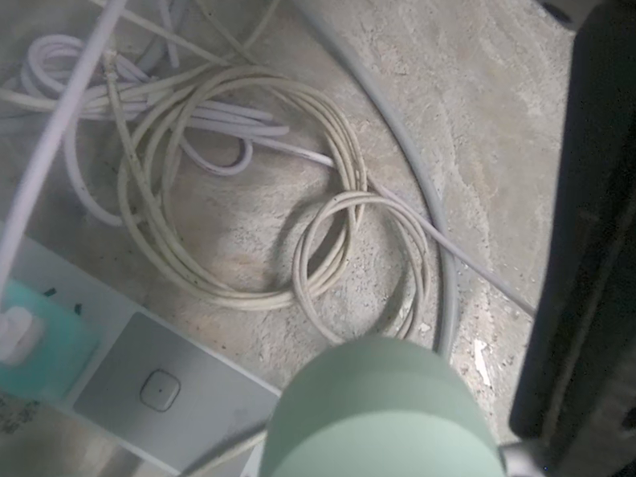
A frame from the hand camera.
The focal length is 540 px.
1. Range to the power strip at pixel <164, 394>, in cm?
approx. 22 cm
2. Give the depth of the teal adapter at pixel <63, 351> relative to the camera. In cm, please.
approx. 18 cm
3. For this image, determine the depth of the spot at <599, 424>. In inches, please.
approx. 4 in
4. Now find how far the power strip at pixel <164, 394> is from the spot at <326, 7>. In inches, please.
approx. 8 in
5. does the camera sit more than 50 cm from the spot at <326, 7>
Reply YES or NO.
NO
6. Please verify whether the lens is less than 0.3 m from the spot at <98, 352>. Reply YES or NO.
YES
